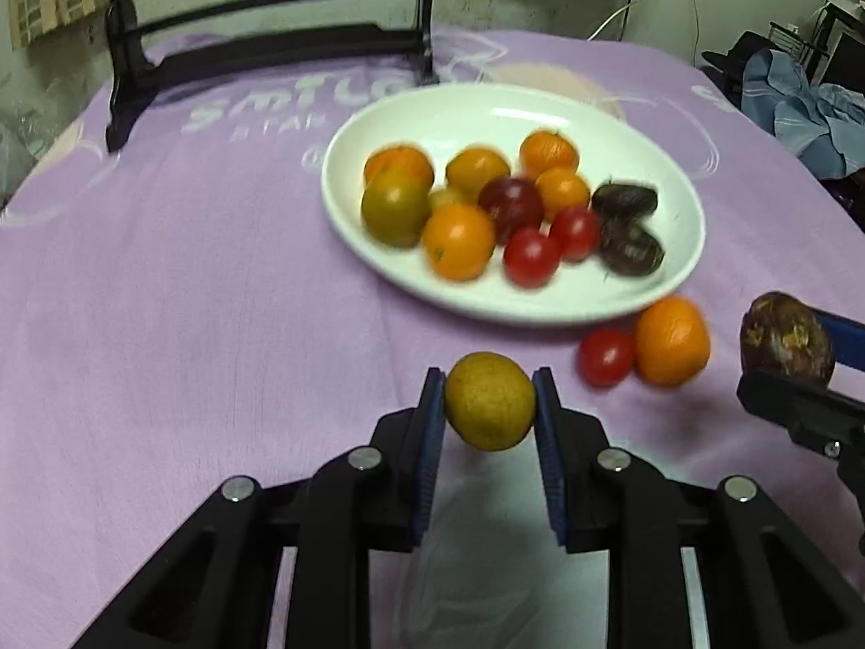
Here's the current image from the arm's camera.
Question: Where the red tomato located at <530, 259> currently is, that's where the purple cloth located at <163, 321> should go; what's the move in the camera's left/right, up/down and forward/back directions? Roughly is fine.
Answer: right 20 centimeters, up 3 centimeters, forward 3 centimeters

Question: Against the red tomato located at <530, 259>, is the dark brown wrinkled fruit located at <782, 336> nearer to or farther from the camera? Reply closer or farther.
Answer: closer

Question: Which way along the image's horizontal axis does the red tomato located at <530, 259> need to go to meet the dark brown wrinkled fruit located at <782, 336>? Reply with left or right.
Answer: right

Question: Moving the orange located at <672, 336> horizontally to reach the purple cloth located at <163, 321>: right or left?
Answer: left

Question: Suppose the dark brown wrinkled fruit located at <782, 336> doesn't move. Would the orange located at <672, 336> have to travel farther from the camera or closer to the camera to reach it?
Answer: closer

